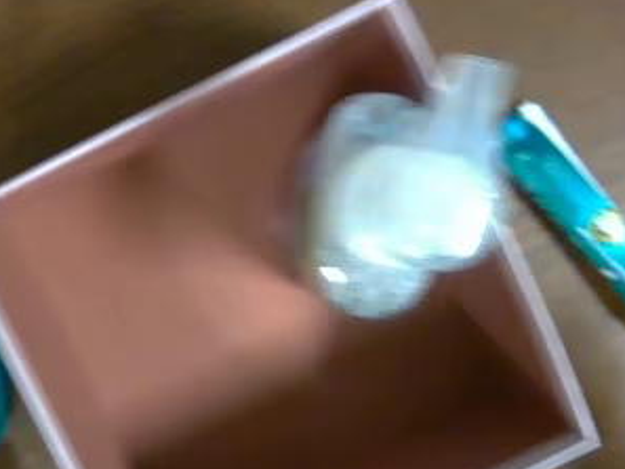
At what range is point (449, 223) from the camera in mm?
196

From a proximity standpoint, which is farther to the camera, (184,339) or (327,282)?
(184,339)

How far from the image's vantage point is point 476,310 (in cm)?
35.1

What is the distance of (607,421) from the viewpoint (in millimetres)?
381

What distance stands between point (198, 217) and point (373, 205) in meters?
0.16

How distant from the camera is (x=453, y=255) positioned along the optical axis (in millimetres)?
200

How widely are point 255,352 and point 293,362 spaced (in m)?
0.02

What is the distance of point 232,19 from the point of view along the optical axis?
0.35m

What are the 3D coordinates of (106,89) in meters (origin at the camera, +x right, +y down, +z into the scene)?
(-0.105, -0.074, 0.340)

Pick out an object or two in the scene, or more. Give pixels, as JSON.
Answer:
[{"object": "clear bottle", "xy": [394, 200]}]

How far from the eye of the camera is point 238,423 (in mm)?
352

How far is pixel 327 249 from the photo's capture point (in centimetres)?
25.0

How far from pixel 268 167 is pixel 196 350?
10.1 centimetres

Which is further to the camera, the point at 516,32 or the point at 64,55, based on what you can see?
the point at 516,32

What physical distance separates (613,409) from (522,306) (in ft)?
0.45

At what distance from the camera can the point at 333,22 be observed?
0.27 meters

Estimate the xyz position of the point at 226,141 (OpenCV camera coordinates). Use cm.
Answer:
(-4.4, -4.6, 34.7)

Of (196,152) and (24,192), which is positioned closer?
(24,192)
